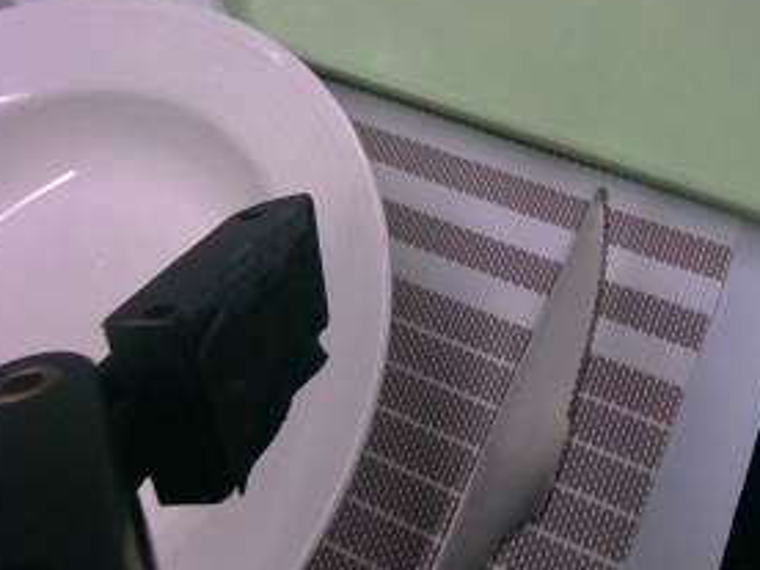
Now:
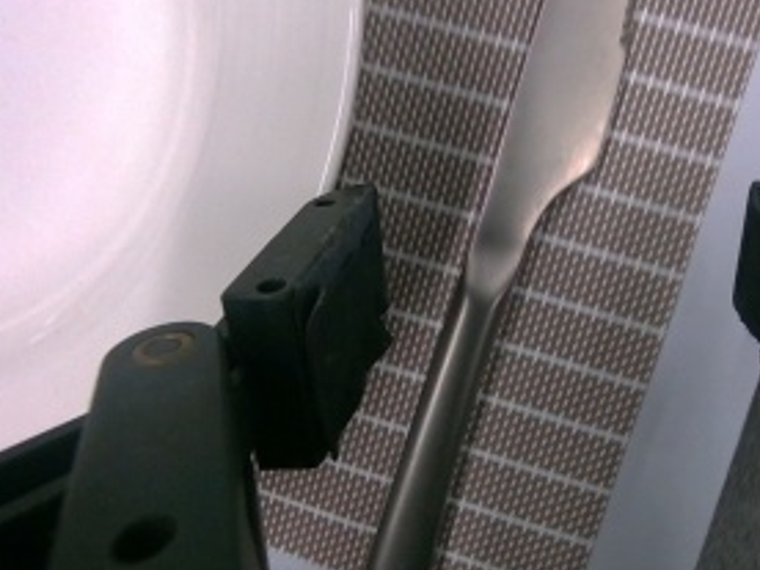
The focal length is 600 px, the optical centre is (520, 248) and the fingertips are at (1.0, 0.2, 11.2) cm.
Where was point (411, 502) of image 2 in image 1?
out of view
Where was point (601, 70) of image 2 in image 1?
[551, 432]
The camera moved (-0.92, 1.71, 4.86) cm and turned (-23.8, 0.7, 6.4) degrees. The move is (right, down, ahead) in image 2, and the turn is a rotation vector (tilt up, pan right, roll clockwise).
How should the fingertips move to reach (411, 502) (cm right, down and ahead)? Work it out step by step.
Same point in image 1: out of view, so can't triangulate
Depth ≈ 13.7 cm
Right of the camera = (x - centre x) × depth / focal length = (411 - 520) × 13.7 / 600 = -2.5 cm
Down from the camera = (y - centre y) × depth / focal length = (502 - 248) × 13.7 / 600 = 5.8 cm
From the fingertips = (right, down, depth) - fingertips = (-2.5, 5.8, 13.7) - (1.0, 0.2, 11.2) = (-3.5, 5.6, 2.5) cm
Between the fingers? no
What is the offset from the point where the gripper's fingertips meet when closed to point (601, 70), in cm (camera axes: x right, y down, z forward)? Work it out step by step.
Same point in image 1: (551, 432)
Lens distortion: small
Corrected for the turn = (551, 432) rotated by (23.8, -0.7, -6.4) degrees = (548, 173)
Disparity in y = 173 - 70 = 103 px
Pixels from centre = 173 - 248 = -75 px
Depth = (focal length × move down - pixels from centre × move ahead) / disparity = (600 × 1.71 - (-75) × 4.86) / 103 = (1026 - (-364.5)) / 103 = 1390.5 / 103 = 13.5 cm
Right of the camera = (x - centre x) × depth / focal length = (601 - 520) × 13.5 / 600 = 1.8 cm
Down from the camera = (y - centre y) × depth / focal length = (70 - 248) × 13.5 / 600 = -4.0 cm
From the fingertips = (right, down, depth) - fingertips = (1.8, -4.0, 13.5) - (1.0, 0.2, 11.2) = (0.8, -4.2, 2.3) cm
Between the fingers? no
